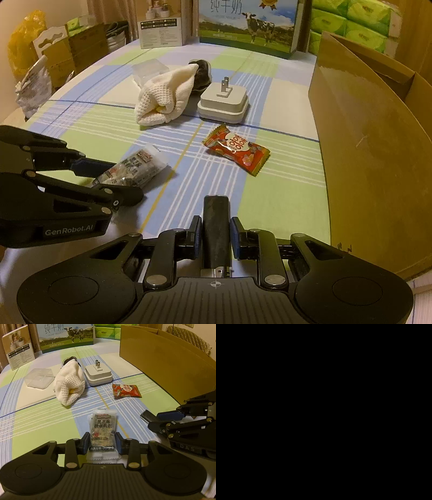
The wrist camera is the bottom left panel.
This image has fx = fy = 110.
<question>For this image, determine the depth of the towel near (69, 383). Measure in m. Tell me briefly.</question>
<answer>The camera is separated from the towel near (69, 383) by 0.196 m.</answer>
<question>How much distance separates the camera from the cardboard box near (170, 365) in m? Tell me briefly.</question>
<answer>The estimated depth of the cardboard box near (170, 365) from the camera is 0.206 m.</answer>
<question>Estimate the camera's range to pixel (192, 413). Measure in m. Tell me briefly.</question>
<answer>The camera sees pixel (192, 413) at a depth of 0.136 m.</answer>
